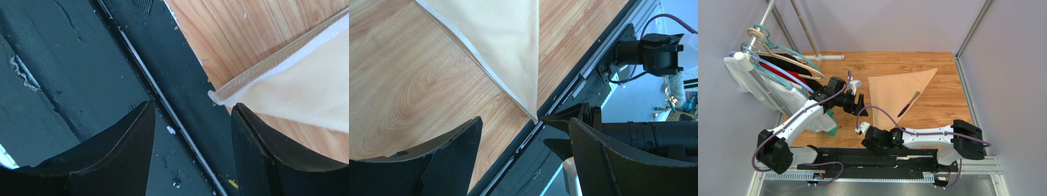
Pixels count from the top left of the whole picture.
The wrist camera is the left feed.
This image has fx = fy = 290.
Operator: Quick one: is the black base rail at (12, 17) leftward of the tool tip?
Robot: Yes.
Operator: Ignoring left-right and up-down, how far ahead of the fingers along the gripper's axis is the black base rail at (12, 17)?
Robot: 61 millimetres along the approach axis.
